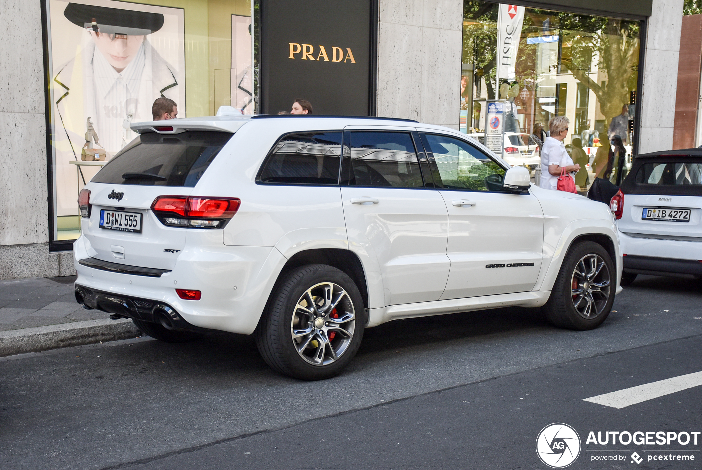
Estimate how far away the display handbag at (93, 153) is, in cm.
961.7
